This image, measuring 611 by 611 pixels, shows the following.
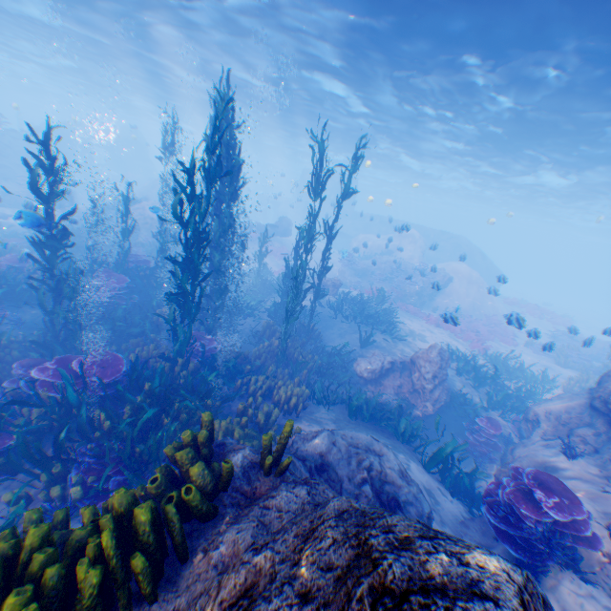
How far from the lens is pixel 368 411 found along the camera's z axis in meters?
8.98

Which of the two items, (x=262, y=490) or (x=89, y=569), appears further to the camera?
(x=262, y=490)

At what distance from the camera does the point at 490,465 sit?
9.69 meters

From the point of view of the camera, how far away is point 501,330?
915 inches

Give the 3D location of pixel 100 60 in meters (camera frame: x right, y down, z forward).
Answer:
(-16.32, -19.51, 24.34)

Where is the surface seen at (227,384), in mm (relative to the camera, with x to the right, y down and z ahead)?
(-2276, 2304, 8938)

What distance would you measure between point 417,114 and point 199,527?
76.7 feet

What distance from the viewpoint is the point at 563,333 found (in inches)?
938

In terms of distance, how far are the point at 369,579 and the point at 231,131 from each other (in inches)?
391

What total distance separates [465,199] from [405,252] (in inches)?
1206

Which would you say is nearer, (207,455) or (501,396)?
(207,455)

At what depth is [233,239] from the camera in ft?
33.7

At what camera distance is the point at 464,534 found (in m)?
5.86

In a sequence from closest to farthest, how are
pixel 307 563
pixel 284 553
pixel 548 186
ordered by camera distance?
pixel 307 563
pixel 284 553
pixel 548 186

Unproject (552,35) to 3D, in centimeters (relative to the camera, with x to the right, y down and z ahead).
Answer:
(809, -884, 1002)

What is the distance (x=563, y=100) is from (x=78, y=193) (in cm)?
4222

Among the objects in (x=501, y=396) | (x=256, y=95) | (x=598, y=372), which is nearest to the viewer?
(x=501, y=396)

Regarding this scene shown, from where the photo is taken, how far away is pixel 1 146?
26328mm

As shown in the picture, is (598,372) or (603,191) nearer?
(598,372)

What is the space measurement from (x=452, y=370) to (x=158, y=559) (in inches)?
554

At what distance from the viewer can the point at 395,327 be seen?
50.0 feet

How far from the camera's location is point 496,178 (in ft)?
103

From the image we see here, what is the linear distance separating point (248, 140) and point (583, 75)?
42494 mm
